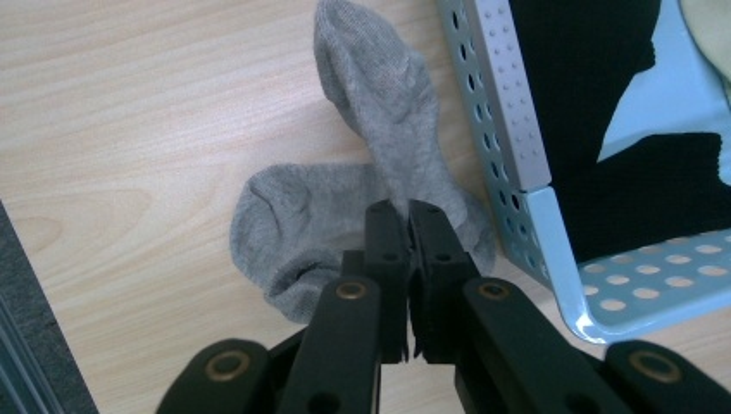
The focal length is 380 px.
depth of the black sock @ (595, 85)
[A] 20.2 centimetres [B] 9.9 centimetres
[A] 20.2 centimetres

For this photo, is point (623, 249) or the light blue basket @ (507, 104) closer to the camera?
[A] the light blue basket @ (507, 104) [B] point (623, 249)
[A] the light blue basket @ (507, 104)

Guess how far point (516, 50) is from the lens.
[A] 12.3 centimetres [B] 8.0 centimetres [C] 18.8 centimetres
[A] 12.3 centimetres

